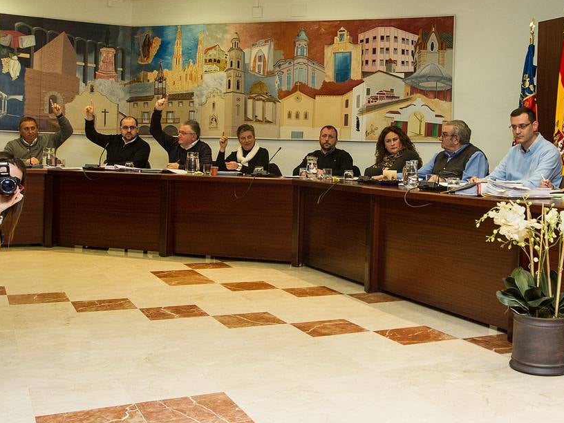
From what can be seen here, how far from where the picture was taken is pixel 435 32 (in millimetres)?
7846

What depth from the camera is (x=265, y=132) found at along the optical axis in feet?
29.1

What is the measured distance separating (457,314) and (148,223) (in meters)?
3.43

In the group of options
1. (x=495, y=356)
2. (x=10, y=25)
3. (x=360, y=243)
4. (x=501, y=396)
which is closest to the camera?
(x=501, y=396)

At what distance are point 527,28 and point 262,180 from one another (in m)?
3.31

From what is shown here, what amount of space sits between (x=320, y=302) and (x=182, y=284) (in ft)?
3.66

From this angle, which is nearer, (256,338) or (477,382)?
(477,382)

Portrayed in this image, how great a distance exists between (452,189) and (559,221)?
1253 mm

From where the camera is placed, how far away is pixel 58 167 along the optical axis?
23.9 feet

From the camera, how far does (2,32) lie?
9067mm

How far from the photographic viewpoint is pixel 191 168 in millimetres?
6775

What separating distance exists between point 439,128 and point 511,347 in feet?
16.1

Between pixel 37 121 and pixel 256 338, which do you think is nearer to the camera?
pixel 256 338

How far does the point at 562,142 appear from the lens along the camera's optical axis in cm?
592

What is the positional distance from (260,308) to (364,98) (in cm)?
449

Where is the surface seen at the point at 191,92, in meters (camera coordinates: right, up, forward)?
(-1.07, 1.45, 9.22)

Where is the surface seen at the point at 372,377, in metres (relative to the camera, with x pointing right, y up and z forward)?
(0.36, -0.66, 2.89)

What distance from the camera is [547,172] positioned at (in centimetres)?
465

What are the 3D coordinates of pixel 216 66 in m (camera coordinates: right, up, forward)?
(-0.75, 1.74, 9.05)

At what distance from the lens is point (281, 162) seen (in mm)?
8951

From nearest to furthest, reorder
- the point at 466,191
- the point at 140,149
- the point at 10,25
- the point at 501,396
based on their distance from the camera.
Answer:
the point at 501,396 → the point at 466,191 → the point at 140,149 → the point at 10,25

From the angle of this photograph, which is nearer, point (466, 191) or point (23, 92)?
point (466, 191)

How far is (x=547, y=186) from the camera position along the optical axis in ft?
13.9
